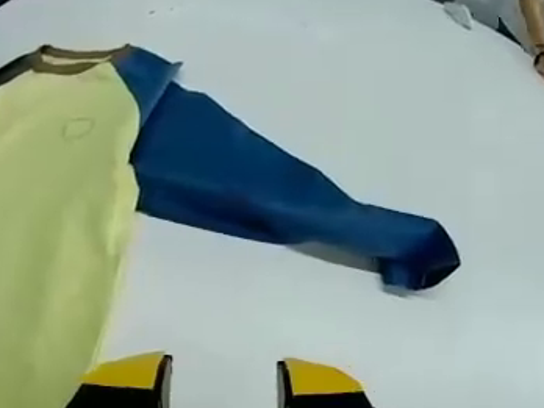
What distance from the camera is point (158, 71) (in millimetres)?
308

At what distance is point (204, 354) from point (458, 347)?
0.18 metres

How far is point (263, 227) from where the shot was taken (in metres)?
0.22

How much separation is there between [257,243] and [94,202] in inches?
4.59

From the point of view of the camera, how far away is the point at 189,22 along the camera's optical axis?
0.41 meters

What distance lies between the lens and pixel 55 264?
0.18 metres

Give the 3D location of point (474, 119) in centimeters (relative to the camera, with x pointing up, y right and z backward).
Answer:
(11.2, 27.9, -37.7)

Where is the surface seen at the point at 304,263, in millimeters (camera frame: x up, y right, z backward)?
(-39, 22, -216)

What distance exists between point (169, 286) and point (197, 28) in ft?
1.18

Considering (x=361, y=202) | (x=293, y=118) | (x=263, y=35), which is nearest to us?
(x=361, y=202)

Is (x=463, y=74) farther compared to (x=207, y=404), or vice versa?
(x=463, y=74)

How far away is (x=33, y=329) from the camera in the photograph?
0.495 feet

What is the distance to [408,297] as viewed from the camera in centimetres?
21.2

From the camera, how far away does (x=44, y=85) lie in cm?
28.0

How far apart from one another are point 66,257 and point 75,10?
0.50 meters

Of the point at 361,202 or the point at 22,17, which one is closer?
the point at 361,202

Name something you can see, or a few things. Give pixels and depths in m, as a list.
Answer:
- blue sleeve (277, 200): 0.226 m

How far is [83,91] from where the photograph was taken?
0.922 ft
